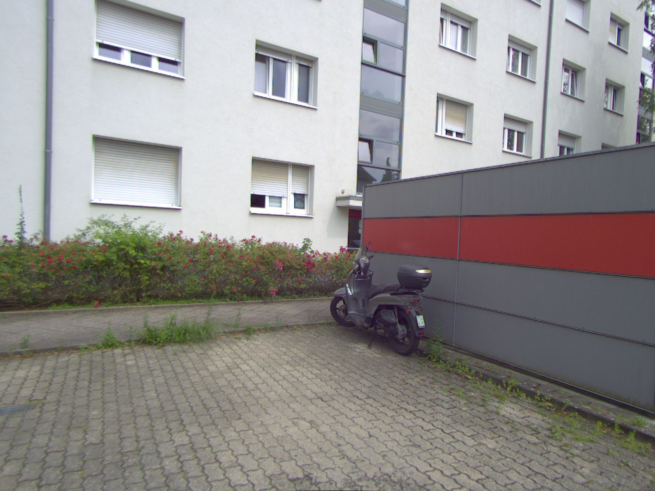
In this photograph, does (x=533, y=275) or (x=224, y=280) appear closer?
(x=533, y=275)

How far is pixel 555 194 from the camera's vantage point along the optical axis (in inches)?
160

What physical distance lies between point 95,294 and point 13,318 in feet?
4.57

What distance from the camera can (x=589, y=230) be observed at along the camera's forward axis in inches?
149

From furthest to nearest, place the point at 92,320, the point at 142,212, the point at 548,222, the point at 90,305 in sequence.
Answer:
1. the point at 142,212
2. the point at 90,305
3. the point at 92,320
4. the point at 548,222

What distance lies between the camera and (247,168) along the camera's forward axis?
10.0 m

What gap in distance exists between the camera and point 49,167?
8077mm

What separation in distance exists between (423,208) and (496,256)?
55.9 inches

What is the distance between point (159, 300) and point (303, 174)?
5109 mm

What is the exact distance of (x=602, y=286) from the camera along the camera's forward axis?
12.0ft

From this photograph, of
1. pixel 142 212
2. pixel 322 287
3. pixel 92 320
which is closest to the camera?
pixel 92 320

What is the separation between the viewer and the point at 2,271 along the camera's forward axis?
20.7 feet

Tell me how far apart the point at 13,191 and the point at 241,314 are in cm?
505

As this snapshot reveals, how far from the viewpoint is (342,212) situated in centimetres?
1146

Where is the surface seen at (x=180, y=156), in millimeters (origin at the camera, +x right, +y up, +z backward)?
(-3334, 1941, -9244)

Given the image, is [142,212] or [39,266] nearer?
[39,266]

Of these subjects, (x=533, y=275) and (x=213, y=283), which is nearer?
(x=533, y=275)

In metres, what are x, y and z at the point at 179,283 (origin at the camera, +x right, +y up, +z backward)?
(-3.39, -0.85, -9.34)

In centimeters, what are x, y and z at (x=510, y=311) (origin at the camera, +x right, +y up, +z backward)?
(206, -71, -447)

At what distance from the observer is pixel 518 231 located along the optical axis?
4.44 meters

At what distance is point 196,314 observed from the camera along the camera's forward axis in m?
6.85

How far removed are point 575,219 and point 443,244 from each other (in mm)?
1745

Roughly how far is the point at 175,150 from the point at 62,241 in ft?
9.93
